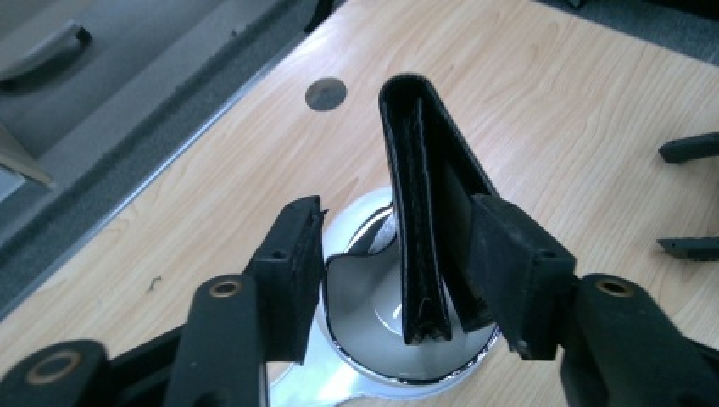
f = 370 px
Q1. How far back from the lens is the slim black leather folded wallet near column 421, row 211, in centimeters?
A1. It's 13.8 cm away.

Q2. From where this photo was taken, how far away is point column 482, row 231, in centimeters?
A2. It's about 9.3 cm away.

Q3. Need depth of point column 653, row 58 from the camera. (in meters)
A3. 0.384 m.

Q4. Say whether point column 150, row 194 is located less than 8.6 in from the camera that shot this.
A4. no

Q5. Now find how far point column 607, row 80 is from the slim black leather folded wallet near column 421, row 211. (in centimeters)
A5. Close to 36.5 cm.

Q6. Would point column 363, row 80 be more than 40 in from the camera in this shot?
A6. no

